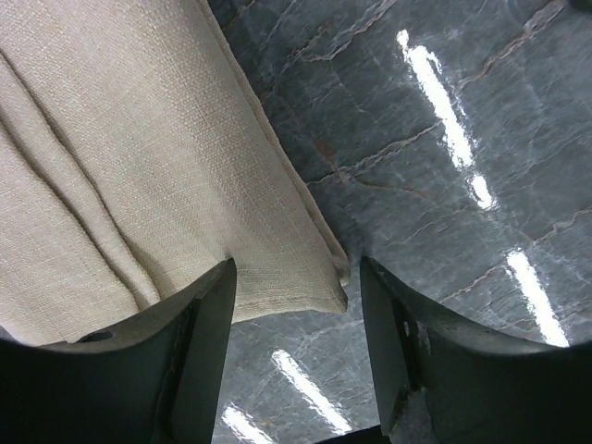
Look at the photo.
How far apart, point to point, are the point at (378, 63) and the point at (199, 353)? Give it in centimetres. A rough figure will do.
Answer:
10 cm
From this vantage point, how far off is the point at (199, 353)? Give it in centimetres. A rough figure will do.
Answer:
9 cm
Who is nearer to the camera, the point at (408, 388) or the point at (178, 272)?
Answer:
the point at (408, 388)
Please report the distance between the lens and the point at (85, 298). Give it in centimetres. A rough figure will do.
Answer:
16 cm
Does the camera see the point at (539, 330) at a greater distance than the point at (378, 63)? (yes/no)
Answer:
yes
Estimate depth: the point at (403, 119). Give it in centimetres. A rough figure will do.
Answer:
13 cm
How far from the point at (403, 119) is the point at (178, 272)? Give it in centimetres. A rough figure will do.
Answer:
11 cm
